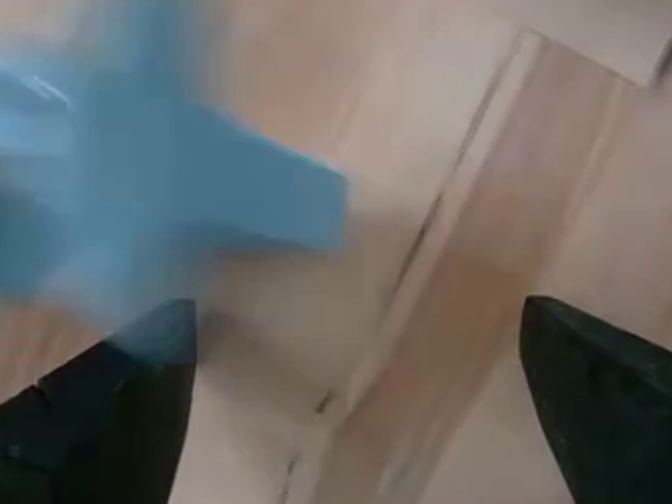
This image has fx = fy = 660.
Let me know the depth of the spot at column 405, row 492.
roughly 12.0cm
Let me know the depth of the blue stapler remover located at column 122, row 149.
roughly 10.4cm
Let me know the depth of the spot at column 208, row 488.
roughly 11.9cm
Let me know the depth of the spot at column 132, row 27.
roughly 10.4cm
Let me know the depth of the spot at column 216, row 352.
roughly 11.5cm
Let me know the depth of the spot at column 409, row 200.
roughly 11.1cm
